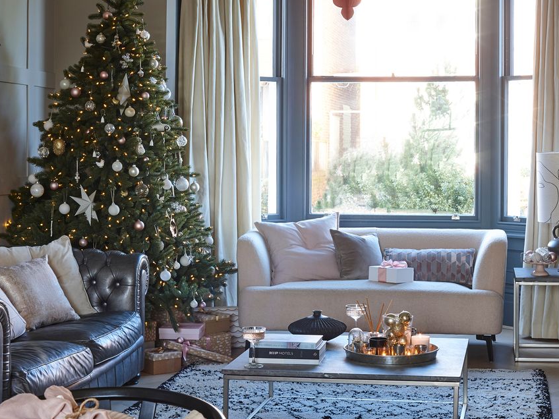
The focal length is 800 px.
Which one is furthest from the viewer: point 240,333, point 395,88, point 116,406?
point 395,88

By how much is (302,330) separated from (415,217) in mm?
2694

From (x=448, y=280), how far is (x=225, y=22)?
2.61m

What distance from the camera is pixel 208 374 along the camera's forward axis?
195 inches

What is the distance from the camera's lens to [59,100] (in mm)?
5370

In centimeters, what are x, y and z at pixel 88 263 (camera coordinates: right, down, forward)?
(-112, 32, 482)

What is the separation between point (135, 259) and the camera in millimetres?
4801

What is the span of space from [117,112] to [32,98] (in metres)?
0.95

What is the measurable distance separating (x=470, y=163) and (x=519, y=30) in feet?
3.64

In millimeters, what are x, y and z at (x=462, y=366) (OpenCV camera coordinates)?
(838, 721, 3637)

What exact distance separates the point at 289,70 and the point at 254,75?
15.6 inches

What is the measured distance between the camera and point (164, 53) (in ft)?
20.1

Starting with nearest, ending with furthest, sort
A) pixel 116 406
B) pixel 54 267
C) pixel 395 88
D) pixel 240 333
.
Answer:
pixel 116 406
pixel 54 267
pixel 240 333
pixel 395 88

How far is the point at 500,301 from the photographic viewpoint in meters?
5.15

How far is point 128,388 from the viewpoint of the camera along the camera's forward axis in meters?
2.11

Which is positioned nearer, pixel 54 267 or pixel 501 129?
pixel 54 267

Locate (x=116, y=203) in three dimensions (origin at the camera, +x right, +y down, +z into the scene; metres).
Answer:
(-1.04, -0.04, 5.24)

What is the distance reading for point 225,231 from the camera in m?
6.26

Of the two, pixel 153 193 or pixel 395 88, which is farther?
pixel 395 88

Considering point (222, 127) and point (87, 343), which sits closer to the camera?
point (87, 343)

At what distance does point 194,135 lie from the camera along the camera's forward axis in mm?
6218

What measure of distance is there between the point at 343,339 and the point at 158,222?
1577 mm

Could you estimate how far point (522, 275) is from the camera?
5.20 meters
